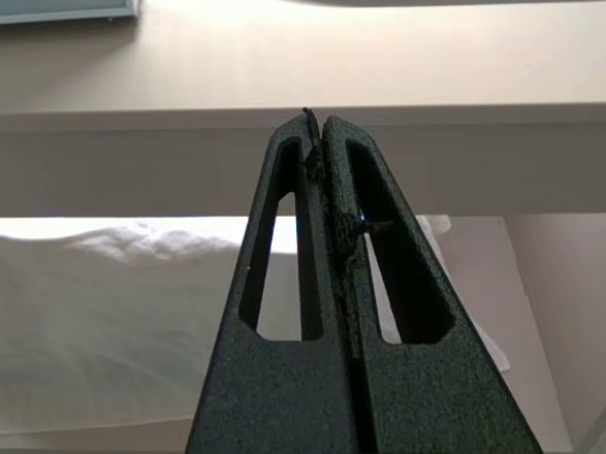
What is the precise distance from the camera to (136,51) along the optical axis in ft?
1.376

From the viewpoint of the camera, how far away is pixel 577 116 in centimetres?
39.5

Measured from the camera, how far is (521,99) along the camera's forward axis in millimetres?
390

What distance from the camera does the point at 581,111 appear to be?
1.289 ft

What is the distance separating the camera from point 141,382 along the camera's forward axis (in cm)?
78.1

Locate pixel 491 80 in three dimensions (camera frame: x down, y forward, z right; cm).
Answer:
(-8.7, 40.0, 11.0)

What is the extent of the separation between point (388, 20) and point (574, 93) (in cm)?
12.6

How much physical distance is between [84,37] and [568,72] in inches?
11.94

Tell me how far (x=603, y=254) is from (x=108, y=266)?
48.8cm

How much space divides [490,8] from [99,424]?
2.028 ft

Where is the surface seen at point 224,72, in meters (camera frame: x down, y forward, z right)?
(-0.094, 0.405, -0.048)

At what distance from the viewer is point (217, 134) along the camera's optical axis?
39.8 cm

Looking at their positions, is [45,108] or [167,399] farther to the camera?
[167,399]

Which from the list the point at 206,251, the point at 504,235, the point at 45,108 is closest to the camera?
the point at 45,108

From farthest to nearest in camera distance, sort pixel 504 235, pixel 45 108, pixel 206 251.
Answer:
pixel 504 235 → pixel 206 251 → pixel 45 108

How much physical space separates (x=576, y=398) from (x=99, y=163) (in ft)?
1.946

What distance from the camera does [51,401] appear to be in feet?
2.577

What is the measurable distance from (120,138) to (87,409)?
490 mm

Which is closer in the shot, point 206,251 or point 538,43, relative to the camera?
point 538,43

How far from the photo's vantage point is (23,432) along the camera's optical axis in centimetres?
78.0

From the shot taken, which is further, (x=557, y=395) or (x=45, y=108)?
(x=557, y=395)

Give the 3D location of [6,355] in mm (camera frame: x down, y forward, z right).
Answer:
(142, 746, -330)

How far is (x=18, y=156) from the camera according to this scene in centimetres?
40.7
